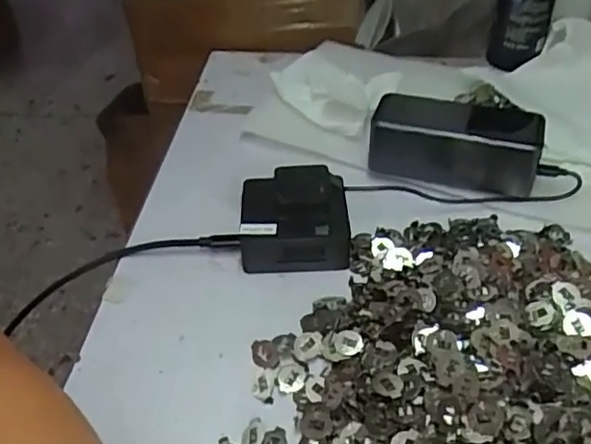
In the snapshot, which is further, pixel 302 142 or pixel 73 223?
pixel 73 223

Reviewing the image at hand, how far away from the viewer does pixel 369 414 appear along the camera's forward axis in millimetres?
335

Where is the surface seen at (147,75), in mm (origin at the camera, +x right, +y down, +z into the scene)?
(-189, -187, 785)

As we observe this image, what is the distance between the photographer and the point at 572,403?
1.058 feet

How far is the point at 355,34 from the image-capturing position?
2.460ft

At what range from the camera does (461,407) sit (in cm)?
32.3

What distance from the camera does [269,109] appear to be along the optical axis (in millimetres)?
605

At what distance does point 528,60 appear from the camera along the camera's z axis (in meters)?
0.646

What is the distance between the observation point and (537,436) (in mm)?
308

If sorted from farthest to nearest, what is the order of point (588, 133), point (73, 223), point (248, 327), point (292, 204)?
point (73, 223), point (588, 133), point (292, 204), point (248, 327)

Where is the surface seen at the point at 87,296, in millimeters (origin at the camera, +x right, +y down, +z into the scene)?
(-510, 183, 1501)

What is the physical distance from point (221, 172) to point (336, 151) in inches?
5.90

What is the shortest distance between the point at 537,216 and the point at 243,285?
9.23 inches

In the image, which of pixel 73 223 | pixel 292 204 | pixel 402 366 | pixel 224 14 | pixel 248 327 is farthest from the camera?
pixel 73 223

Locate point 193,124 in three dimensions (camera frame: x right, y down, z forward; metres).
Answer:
(-0.105, -0.099, 0.628)

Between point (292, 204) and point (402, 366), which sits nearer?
point (402, 366)

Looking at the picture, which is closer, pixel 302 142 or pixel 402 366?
pixel 402 366

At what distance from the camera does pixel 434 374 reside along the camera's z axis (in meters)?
0.343

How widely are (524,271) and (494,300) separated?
4.4 cm

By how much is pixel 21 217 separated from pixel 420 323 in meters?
1.631

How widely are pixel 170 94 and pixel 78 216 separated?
973 millimetres

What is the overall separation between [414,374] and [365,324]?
49 mm

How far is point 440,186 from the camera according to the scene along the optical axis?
502 millimetres
